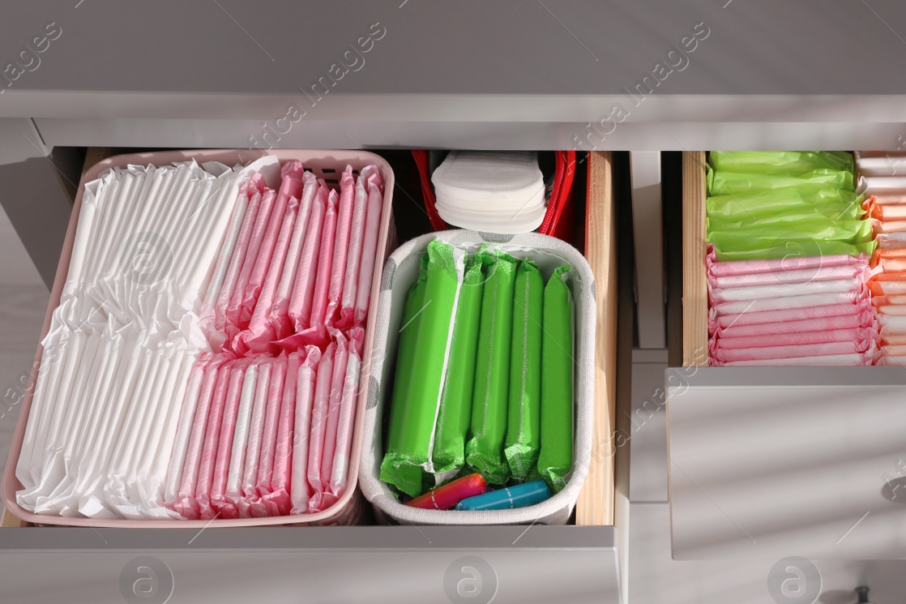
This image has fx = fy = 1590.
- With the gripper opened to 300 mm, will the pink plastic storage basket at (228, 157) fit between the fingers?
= yes
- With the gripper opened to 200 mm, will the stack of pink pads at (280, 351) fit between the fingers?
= yes
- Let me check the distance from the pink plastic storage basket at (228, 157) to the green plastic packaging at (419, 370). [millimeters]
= 184
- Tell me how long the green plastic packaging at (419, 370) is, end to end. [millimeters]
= 136
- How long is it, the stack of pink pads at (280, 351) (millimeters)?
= 193
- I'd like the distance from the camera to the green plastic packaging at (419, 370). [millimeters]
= 863
